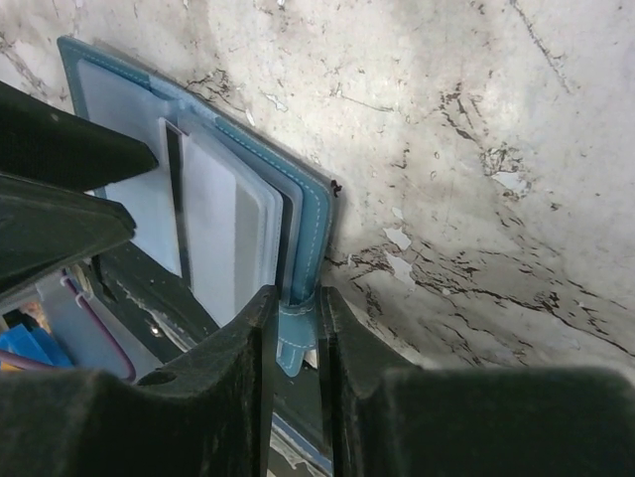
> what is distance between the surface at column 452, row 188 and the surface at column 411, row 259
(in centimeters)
3 centimeters.
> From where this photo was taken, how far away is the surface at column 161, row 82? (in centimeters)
17 centimeters.
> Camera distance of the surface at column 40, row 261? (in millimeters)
153 millimeters.
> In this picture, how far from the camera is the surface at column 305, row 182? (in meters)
0.13 meters.
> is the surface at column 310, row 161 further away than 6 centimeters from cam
Yes.
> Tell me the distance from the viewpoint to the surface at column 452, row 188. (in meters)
0.11 meters.
